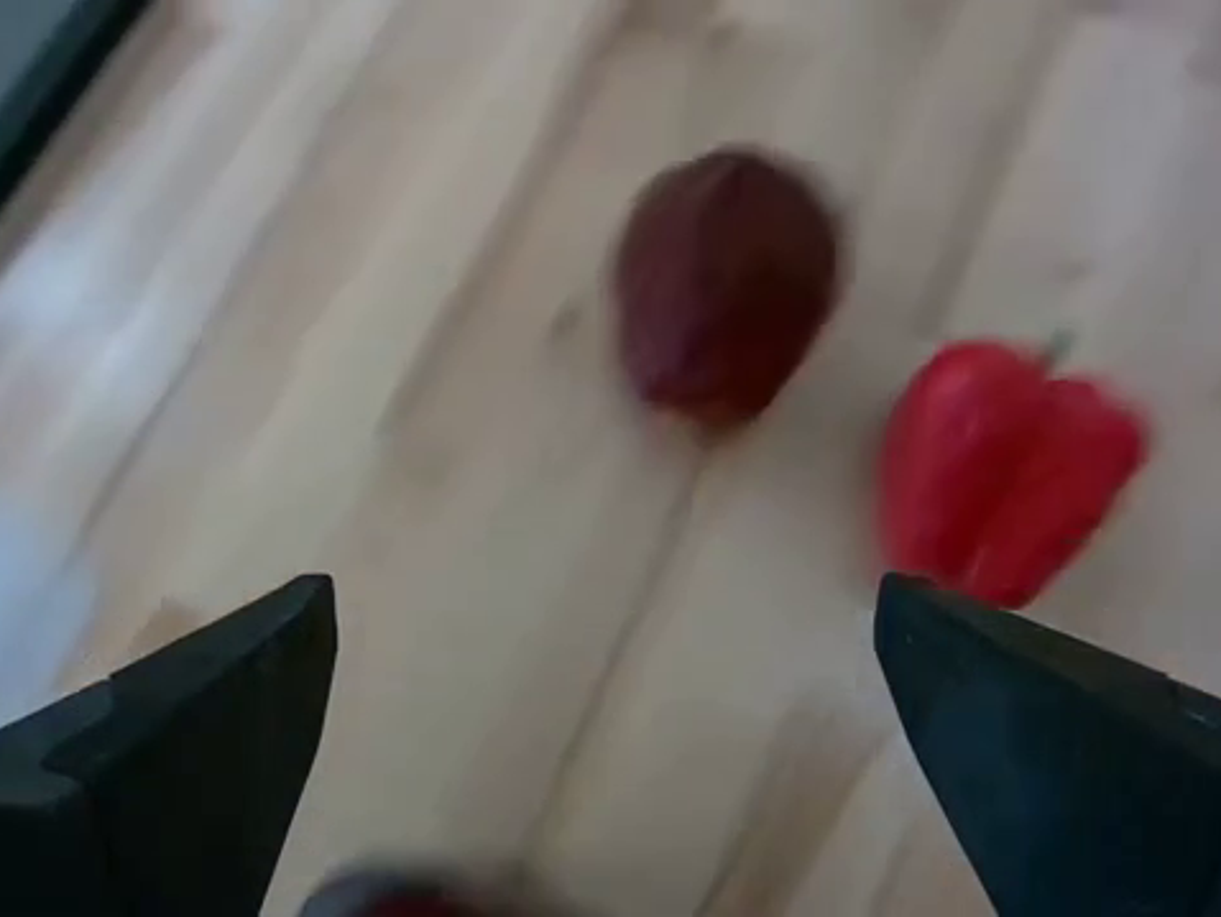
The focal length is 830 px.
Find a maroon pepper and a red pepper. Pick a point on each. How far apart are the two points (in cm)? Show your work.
Maroon pepper: pixel (726, 282), depth ≈ 24.3 cm
Red pepper: pixel (1012, 471), depth ≈ 22.3 cm
Difference across the image ≈ 9.2 cm
Depth difference = 24.3 - 22.3 = 2.0 cm
Distance = √(difference across the image² + depth difference²) = √(9.2² + 2.0²) = 9.4 cm
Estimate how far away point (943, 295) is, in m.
0.299
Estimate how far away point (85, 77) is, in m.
0.403
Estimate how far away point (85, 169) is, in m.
0.390
